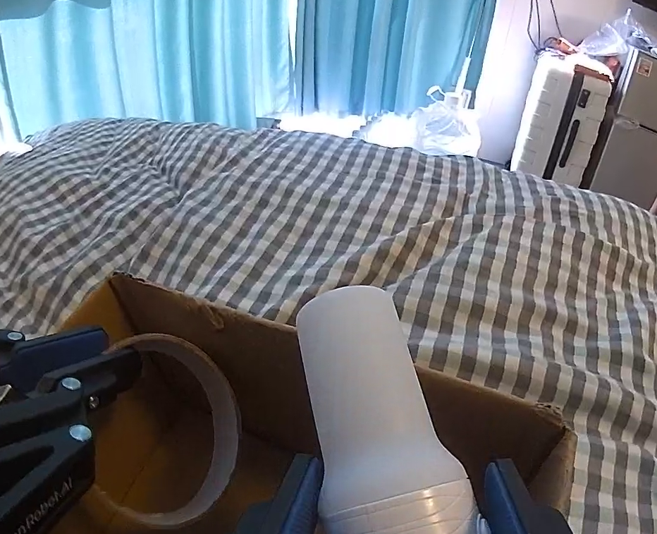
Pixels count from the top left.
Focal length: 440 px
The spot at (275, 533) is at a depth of 73 mm.
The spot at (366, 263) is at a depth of 339 mm.
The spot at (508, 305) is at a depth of 299 mm.
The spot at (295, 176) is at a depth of 441 mm.
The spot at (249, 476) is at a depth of 221 mm.
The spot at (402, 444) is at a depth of 98 mm.
